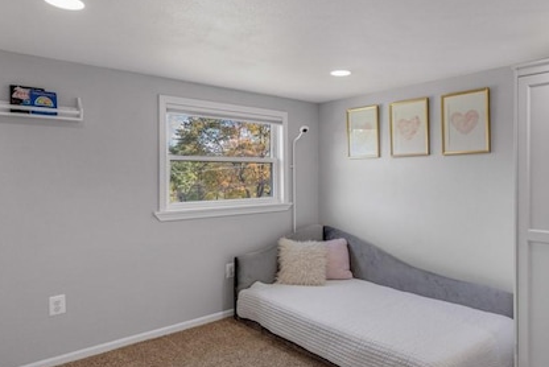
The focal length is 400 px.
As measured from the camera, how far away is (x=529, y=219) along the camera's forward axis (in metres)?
2.23

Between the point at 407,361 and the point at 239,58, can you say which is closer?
the point at 407,361

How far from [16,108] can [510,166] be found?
3479mm

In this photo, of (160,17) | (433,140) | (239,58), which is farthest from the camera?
(433,140)

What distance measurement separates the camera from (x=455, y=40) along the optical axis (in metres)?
2.32

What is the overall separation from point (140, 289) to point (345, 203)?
83.9 inches

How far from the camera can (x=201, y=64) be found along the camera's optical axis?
119 inches

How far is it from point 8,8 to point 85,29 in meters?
0.35

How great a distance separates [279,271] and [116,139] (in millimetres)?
1877

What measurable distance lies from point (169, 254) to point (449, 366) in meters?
2.37

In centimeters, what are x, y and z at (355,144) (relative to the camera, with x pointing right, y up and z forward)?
(85, 41, 410)

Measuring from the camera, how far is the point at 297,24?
2.16 m

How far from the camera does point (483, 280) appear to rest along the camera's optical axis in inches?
120

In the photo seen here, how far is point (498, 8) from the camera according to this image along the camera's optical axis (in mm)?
1850

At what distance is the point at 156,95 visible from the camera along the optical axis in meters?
3.47

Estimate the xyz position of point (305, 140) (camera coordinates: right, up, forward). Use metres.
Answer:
(0.36, 0.48, 4.46)

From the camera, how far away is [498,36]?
2226 mm

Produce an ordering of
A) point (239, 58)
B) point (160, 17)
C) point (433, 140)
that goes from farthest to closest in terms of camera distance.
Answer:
1. point (433, 140)
2. point (239, 58)
3. point (160, 17)

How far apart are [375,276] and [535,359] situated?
166 centimetres

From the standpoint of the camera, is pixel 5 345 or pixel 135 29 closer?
pixel 135 29

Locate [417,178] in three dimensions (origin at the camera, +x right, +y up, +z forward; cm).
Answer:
(131, 4, 353)

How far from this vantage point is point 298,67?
3046 mm

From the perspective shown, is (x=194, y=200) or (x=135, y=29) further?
(x=194, y=200)
